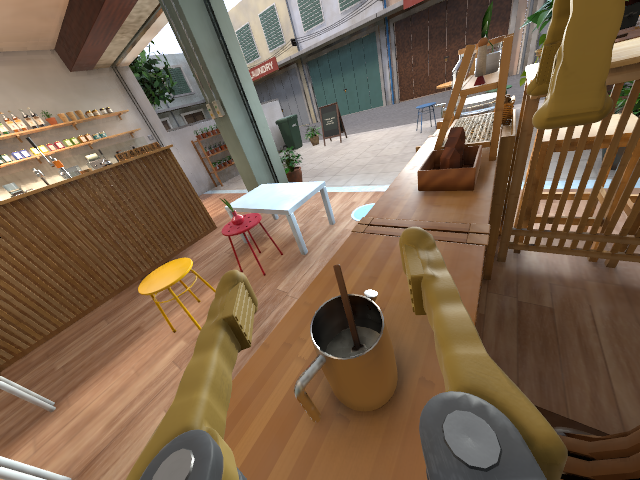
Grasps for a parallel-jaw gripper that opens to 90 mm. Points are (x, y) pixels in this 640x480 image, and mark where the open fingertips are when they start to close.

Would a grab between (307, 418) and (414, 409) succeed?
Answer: No

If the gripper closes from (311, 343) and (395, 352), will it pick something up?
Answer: Yes

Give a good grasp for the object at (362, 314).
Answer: [[310, 346], [396, 351]]

